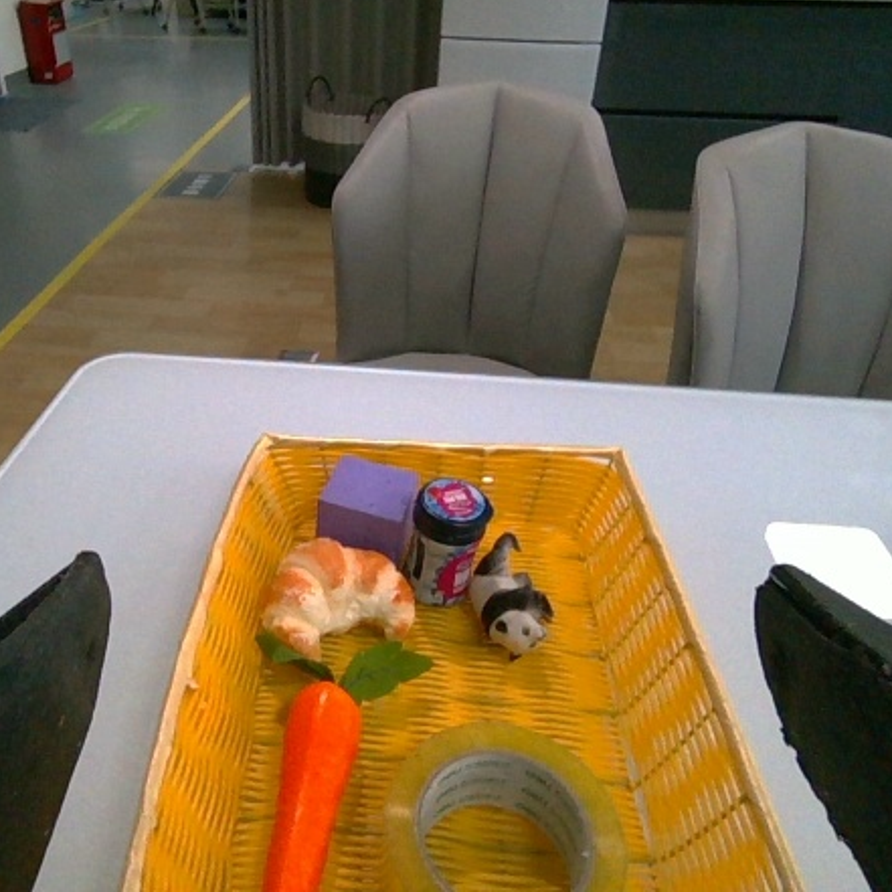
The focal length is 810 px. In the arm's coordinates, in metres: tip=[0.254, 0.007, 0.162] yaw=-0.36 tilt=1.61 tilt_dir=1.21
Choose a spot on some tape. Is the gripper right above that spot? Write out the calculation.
Tape: at (504, 810)
Spot straight below the gripper: below the picture
Error right in the picture ≈ 0.081 m
Error up in the picture ≈ 0.195 m
Picture right, in the arm's axes = (cos(yaw), sin(yaw)) = (cos(-0.36), sin(-0.36)) = (0.936, -0.352)
Picture up, in the arm's axes = (-sin(yaw), cos(yaw)) = (0.352, 0.936)
Move = error right × picture right + error up × picture up = 0.081 × (0.936, -0.352) + 0.195 × (0.352, 0.936) = (0.144, 0.154) m
Goal = tip + move = (0.254, 0.007) + (0.144, 0.154) = (0.398, 0.161) m
Length of the move = √(0.144² + 0.154²) = 0.211 m
Lined up (within 0.02 m)? 0.211 ≥ 0.02, so no
